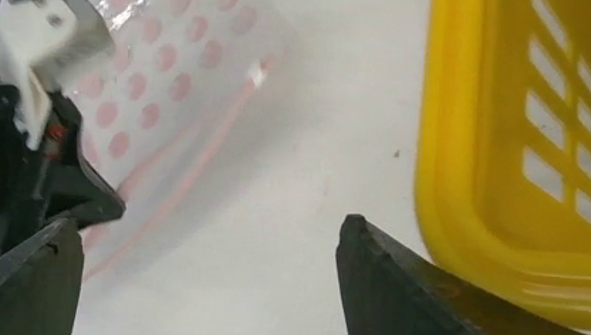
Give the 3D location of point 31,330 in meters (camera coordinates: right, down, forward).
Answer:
(-0.047, 0.029, 0.103)

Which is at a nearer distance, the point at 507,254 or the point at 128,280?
the point at 507,254

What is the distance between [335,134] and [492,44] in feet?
0.973

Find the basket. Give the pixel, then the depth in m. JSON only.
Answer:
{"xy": [492, 95], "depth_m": 0.136}

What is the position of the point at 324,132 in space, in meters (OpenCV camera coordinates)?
(0.018, -0.026, 0.440)

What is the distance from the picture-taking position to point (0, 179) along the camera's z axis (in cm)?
30.4

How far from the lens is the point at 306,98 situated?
457mm

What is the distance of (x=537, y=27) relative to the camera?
0.546ft

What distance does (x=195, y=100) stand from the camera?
515 millimetres

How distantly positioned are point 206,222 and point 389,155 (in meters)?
0.150

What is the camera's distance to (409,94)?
41.6 centimetres

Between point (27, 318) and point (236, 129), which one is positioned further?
point (236, 129)

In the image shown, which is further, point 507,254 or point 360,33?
point 360,33

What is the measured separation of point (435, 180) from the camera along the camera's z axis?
129 millimetres

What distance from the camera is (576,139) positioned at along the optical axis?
192 mm

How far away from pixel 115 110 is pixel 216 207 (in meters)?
0.170

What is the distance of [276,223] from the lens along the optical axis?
436mm

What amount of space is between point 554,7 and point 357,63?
26.7 centimetres
